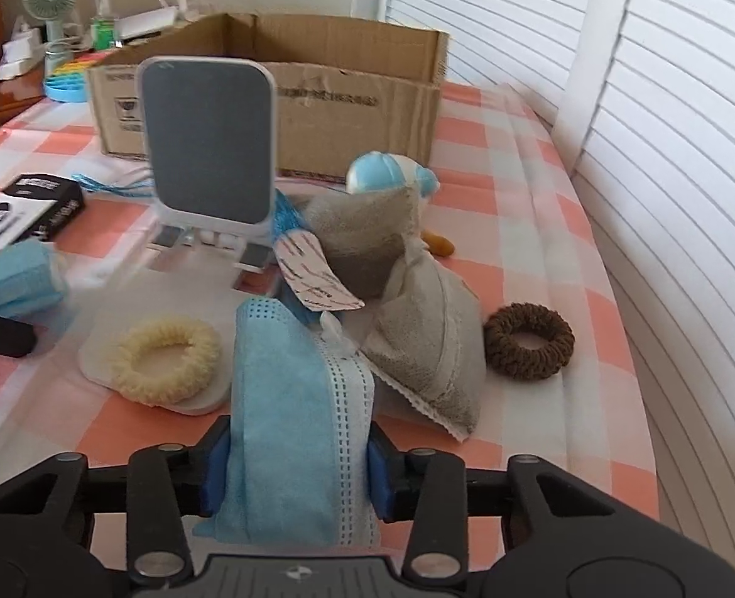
(1) Please tell me the depth of point (525,165) as seen from the camera. (Unit: centimetres)
Solution: 37.6 cm.
(2) I'd like the distance from the camera to point (539,103). (Unit: centimetres)
Solution: 52.1 cm or so.
(3) Checking: how far is point (543,260) from my camera right now, in centimetres?
Solution: About 27.9 cm from the camera.
(4) Which of point (404,72) and point (673,508) is at the greater distance from the camera?
Solution: Looks like point (404,72).
